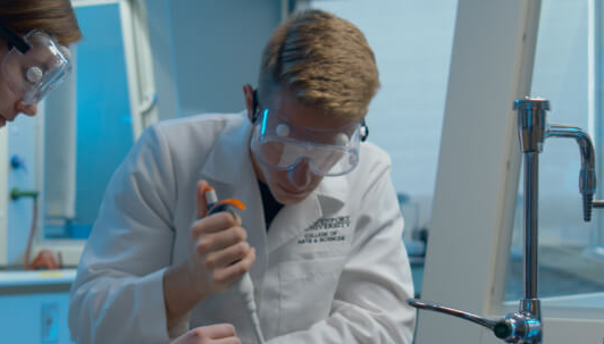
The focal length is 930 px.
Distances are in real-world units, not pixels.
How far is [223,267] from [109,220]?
16.5 inches

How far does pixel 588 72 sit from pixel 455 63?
525mm

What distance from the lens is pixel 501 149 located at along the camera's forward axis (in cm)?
355

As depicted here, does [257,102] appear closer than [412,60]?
Yes

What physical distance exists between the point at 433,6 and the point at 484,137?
1795 mm

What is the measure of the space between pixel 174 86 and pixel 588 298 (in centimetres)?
220

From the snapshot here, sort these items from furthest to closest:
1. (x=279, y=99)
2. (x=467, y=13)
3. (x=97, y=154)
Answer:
(x=97, y=154) > (x=467, y=13) > (x=279, y=99)

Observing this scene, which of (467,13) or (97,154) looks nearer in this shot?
(467,13)

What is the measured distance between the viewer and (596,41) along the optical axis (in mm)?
3645

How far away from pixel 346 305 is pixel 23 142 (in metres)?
2.72

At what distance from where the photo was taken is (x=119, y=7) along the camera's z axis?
470cm

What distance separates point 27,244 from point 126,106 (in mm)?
860

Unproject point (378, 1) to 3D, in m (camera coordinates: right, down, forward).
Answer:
(0.44, -0.97, 5.34)

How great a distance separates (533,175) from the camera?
4.06 ft

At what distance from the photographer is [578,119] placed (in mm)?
3680

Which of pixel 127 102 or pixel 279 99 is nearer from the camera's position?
pixel 279 99

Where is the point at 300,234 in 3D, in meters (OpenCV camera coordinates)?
(0.00, 0.14, 2.09)

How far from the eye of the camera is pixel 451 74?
11.9 feet

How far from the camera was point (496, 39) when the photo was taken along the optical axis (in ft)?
11.7

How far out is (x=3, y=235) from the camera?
427 centimetres

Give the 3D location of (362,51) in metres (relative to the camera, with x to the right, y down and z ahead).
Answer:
(0.13, -0.25, 1.93)

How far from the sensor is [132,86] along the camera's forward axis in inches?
186

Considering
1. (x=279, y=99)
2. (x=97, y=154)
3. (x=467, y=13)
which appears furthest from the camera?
(x=97, y=154)
